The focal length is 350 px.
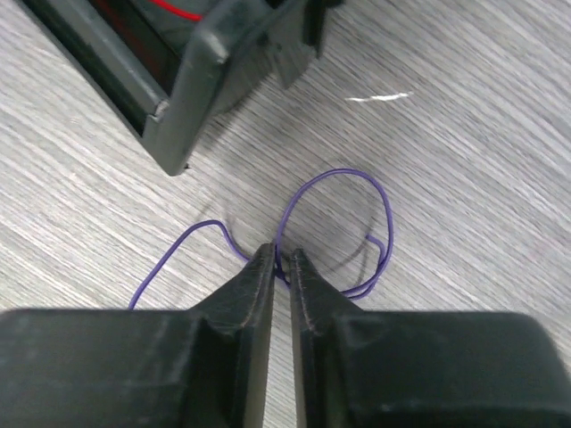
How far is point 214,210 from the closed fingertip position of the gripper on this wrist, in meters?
0.034

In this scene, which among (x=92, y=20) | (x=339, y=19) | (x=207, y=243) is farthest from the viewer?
(x=207, y=243)

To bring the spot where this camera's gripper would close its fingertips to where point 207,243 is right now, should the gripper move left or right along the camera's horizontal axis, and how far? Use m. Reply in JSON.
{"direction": "left", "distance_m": 0.032}

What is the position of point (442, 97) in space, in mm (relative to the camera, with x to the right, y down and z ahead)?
(61, -45, 135)

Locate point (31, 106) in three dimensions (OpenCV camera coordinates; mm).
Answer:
(-108, -45, 146)

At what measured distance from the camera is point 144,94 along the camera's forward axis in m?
0.099

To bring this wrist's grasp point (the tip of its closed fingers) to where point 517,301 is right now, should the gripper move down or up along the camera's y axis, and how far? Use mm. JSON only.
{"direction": "down", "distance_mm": 20}

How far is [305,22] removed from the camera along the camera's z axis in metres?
0.078

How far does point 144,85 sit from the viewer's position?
9.9 centimetres

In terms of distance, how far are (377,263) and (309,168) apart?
0.164 feet

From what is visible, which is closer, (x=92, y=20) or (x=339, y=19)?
(x=92, y=20)

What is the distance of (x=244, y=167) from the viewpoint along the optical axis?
0.477 ft

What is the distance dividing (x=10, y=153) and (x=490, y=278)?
21.4 centimetres

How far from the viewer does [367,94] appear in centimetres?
13.7

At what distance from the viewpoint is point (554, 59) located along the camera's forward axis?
130 millimetres

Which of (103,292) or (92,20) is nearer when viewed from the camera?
(92,20)

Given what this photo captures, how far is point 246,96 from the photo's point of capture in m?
0.139

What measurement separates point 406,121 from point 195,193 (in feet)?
0.299

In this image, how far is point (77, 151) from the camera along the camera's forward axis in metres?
0.148

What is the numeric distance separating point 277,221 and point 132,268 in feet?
0.228

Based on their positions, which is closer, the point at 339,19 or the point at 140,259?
the point at 339,19

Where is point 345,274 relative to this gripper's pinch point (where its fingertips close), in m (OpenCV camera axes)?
(0.028, 0.008, 0.002)

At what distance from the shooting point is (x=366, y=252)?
14.9 cm

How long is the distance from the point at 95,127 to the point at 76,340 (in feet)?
0.451

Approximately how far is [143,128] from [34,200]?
0.269 ft

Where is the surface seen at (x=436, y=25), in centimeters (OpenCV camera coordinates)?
(5.7, -7.1, 13.1)

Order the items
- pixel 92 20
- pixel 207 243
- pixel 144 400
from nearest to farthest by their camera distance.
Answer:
pixel 144 400 < pixel 92 20 < pixel 207 243
